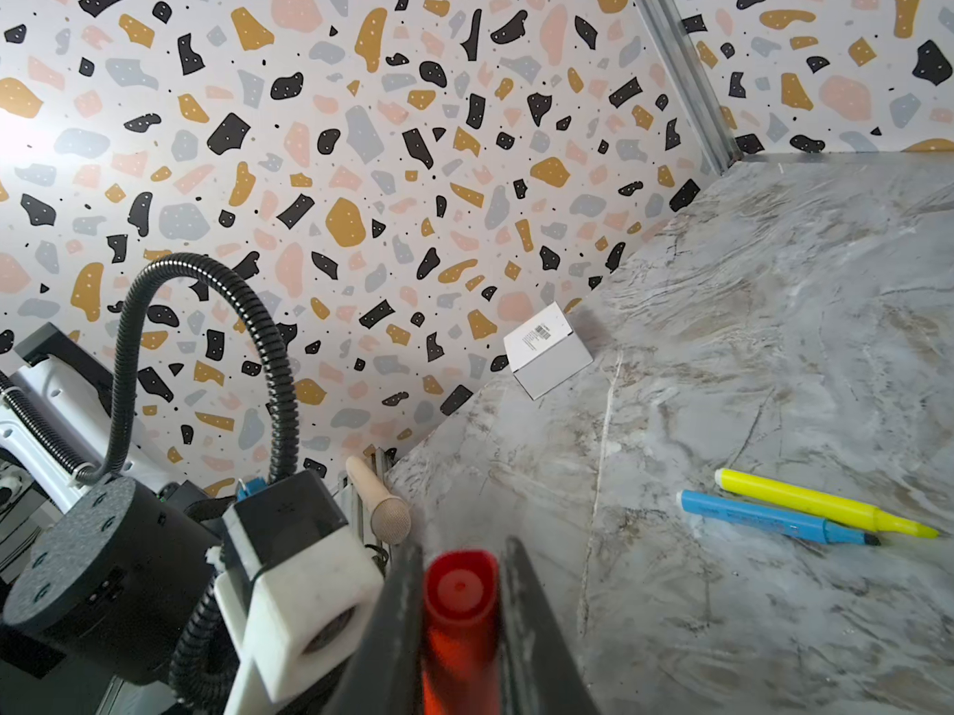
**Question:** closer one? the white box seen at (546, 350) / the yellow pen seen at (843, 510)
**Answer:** It looks like the yellow pen is nearer.

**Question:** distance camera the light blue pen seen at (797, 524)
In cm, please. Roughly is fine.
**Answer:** 30 cm.

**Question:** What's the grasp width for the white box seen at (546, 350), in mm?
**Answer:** Probably around 88 mm.

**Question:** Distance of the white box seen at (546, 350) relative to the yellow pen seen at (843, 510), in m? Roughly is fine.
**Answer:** 0.32 m

